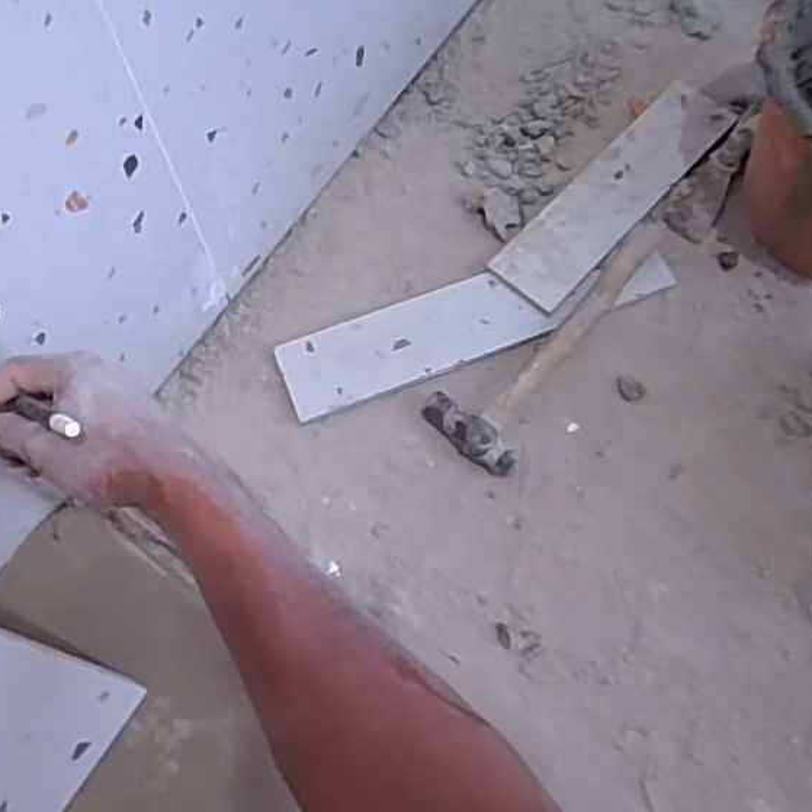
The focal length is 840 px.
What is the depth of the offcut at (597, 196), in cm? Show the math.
Edge pixels: (706, 95), (516, 291)
True size ~ 27.4 cm
Size in pixels = sqrt((706 - 516)**2 + (291 - 95)**2) = 273 px
Depth = focal length * true size / size in pixels = 840 * 27.4 / 273 = 84.3 cm
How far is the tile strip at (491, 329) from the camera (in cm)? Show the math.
Edge pixels: (285, 386), (659, 255)
True size ~ 37.0 cm
Size in pixels = sqrt((659 - 285)**2 + (386 - 255)**2) = 396 px
Depth = focal length * true size / size in pixels = 840 * 37.0 / 396 = 78.5 cm
